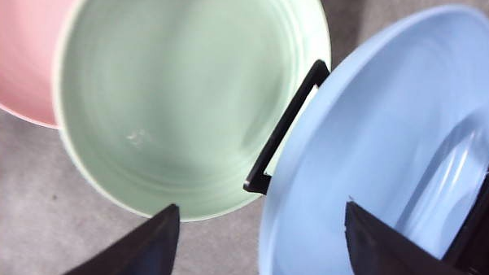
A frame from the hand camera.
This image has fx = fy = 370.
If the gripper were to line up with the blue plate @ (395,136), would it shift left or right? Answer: right
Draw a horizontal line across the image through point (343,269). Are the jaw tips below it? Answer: no
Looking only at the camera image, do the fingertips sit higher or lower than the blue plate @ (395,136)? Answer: lower
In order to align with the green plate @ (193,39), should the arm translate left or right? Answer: left
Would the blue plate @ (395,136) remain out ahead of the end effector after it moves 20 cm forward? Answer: no
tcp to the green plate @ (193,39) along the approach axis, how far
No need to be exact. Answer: approximately 6 in
